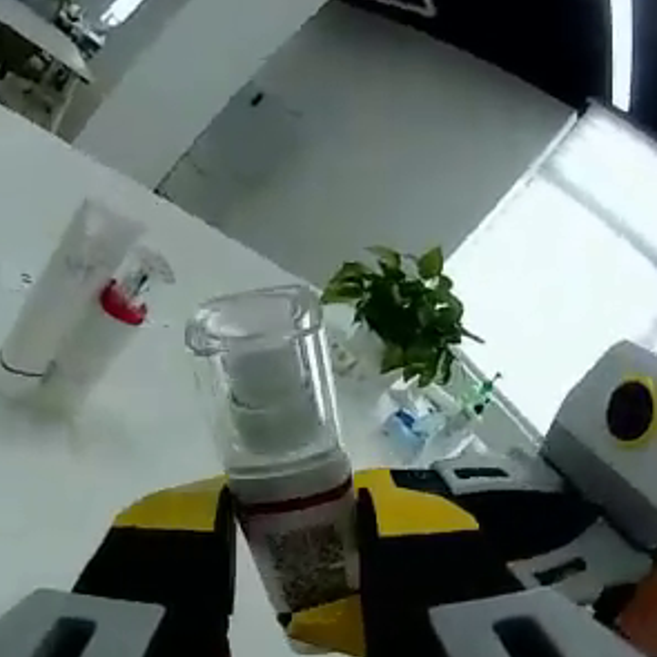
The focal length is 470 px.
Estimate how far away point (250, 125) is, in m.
3.404
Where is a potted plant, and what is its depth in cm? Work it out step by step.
Position in the image: (406, 304)
Edge pixels: (352, 346), (451, 289)
Size in pixels = sqrt((451 - 352)**2 + (346 - 289)**2) = 114 px
Physical size ~ 27.5 cm
Depth = focal length * physical size / size in pixels = 470 * 27.5 / 114 = 113.4 cm
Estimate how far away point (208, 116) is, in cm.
282.9
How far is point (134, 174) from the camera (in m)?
2.823
